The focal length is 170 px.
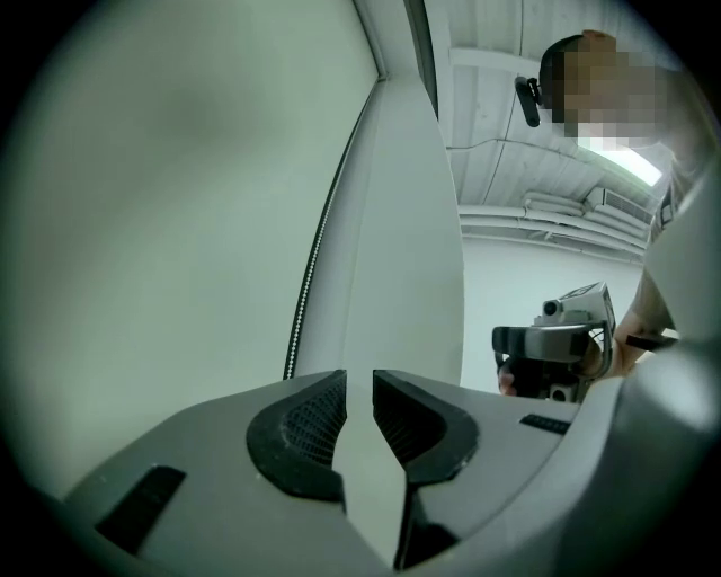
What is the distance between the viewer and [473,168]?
136.9 centimetres

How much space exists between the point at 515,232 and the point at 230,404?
2.587 m

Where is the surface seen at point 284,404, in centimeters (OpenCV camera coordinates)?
(-3.4, 5.1, 6.2)

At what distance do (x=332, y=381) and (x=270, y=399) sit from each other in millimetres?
33

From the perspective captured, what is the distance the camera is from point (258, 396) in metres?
0.066

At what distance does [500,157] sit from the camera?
115.7 cm

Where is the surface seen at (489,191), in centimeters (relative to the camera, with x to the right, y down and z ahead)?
(148.9, -111.4, 157.3)

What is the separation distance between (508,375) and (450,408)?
0.430 feet

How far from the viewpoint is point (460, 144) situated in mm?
1172

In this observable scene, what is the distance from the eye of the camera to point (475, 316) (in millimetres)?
1612

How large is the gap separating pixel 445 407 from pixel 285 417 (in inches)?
2.59

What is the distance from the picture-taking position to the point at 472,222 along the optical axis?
1.744 meters

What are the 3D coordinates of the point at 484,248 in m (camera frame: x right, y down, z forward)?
(1.473, -0.453, 1.771)

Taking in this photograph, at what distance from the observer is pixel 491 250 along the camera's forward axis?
5.689 ft

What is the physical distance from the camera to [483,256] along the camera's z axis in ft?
5.737

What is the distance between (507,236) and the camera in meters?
1.667
